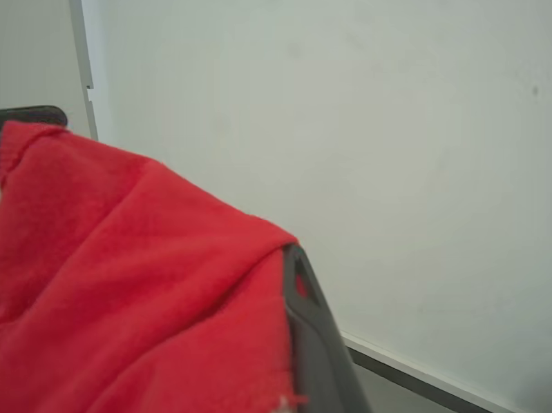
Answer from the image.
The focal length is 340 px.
Prompt: How far do you reckon the surface at (216, 79) is from the surface at (449, 48) (centimeters)? Leave out the unit.
Response: 45.4

Prompt: In this picture, how far from the camera is the surface at (346, 12) (centimeters)? Leave out the unit.
Response: 53.7

Prompt: Which is farther out, the surface at (49, 15) or the surface at (449, 48)?
Response: surface at (49, 15)

Prompt: Need depth of the surface at (16, 50) from the camera. Give it in centimeters. Leave out the unit.
Response: 65.2

Prompt: whats closer to the camera the surface at (216, 79) or the surface at (423, 136)
Response: surface at (423, 136)

